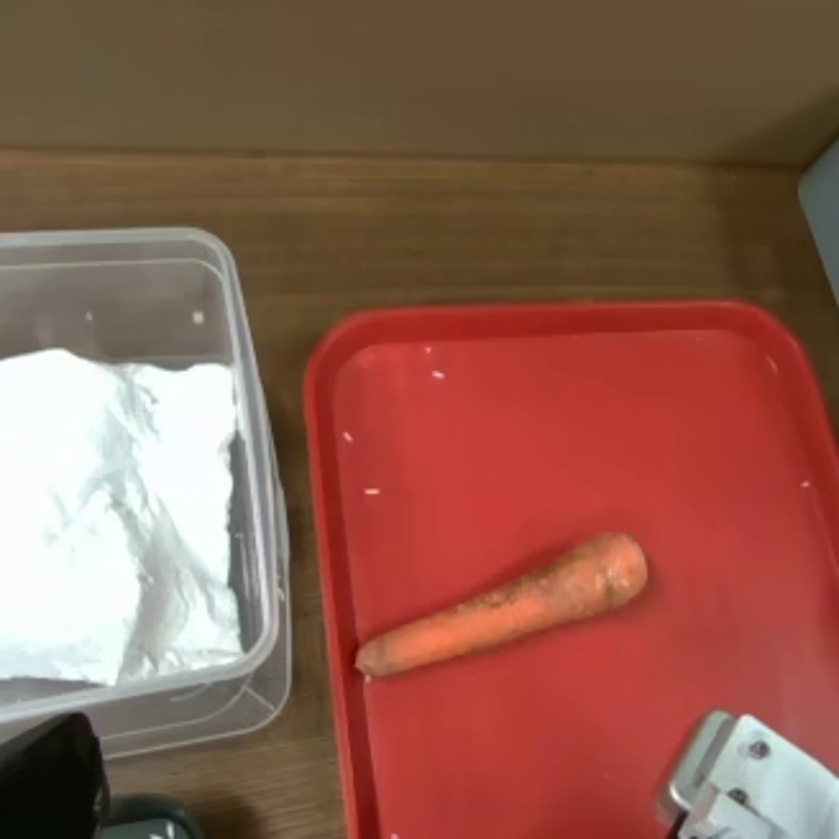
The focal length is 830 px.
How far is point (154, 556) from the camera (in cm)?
35.1
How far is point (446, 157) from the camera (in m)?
0.52
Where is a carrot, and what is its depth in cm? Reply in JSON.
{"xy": [594, 576], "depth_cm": 39.7}
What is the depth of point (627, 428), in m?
0.47
